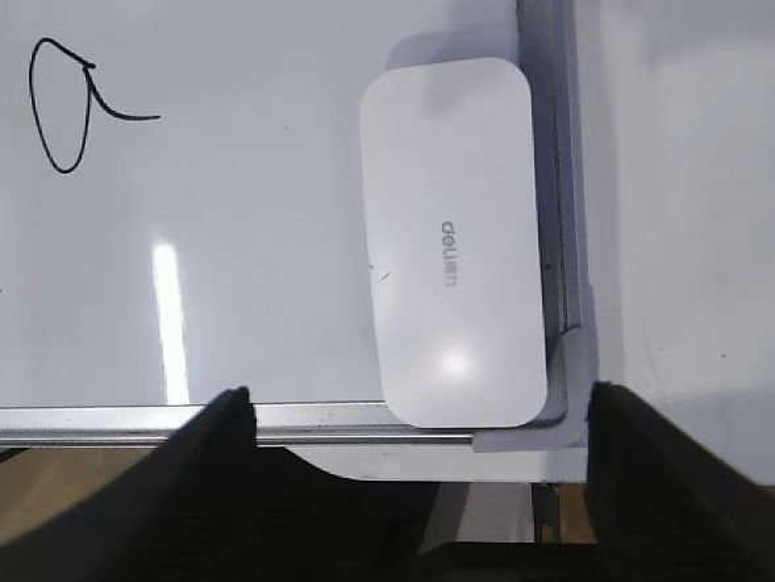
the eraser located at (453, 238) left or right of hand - Right
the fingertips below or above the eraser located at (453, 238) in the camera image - Below
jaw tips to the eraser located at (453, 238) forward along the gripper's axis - 4.3 inches
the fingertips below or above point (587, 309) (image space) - Below
